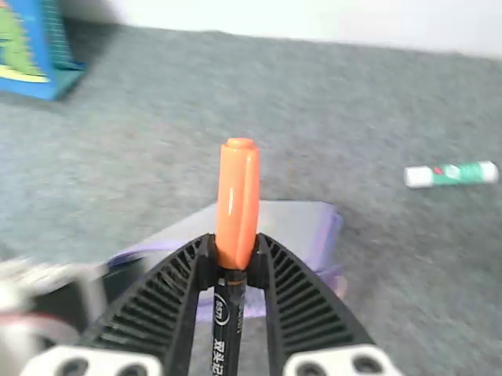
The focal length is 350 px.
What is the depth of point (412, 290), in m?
0.33
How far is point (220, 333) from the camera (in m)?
0.13
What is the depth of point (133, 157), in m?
0.46
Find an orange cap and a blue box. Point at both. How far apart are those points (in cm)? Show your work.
Orange cap: at (239, 196), depth ~ 11.8 cm
Blue box: at (32, 47), depth ~ 48.9 cm
Gap in the image plane ~ 36.5 cm
Depth gap = 48.9 - 11.8 = 37.1 cm
Straight-line distance = sqrt(gap in the image plane**2 + depth gap**2) = sqrt(36.5**2 + 37.1**2) = 52.0 cm
